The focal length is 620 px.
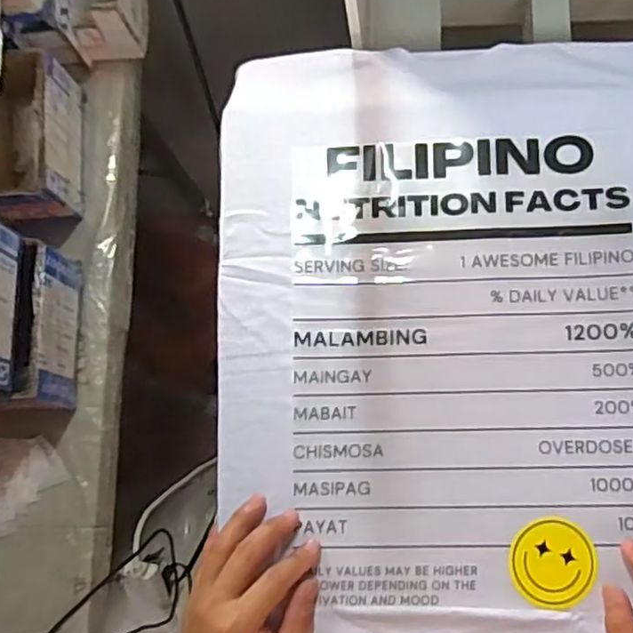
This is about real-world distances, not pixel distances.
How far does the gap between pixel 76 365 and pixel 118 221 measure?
17.0 cm

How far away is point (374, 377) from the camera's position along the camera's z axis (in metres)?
0.497

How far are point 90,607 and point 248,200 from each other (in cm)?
43.6

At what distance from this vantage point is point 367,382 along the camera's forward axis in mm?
496

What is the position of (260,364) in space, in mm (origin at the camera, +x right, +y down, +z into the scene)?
(-43, 42, 512)

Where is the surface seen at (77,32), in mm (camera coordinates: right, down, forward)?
(-250, -296, 744)

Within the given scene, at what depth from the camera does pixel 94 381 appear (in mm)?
681

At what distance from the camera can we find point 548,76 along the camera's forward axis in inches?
21.77

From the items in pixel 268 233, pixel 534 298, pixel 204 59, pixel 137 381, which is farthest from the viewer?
pixel 137 381

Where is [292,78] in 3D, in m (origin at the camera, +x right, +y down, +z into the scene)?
(-0.017, -0.207, 0.594)

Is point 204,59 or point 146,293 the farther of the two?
point 146,293

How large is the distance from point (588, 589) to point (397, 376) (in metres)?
0.220

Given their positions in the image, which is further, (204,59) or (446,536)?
(204,59)

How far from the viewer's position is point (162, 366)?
62.49 inches

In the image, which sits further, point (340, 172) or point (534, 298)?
point (340, 172)

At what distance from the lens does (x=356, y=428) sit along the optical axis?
1.600ft

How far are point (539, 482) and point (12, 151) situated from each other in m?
0.666

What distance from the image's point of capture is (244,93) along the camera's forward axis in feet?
1.930

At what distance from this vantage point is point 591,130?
52.8cm

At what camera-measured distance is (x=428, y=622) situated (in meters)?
0.438

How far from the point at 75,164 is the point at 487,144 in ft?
1.481

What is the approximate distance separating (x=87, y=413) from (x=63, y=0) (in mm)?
432

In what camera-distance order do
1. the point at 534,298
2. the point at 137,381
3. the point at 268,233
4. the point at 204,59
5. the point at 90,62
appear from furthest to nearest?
the point at 137,381, the point at 204,59, the point at 90,62, the point at 268,233, the point at 534,298
